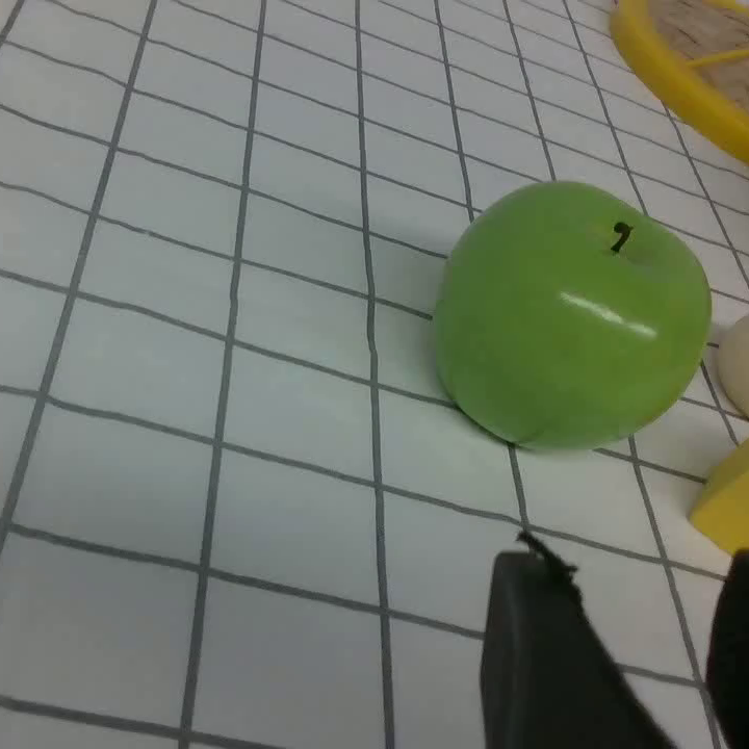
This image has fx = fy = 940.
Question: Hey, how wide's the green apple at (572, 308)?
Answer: 7.6 cm

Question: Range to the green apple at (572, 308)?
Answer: 25.3 cm

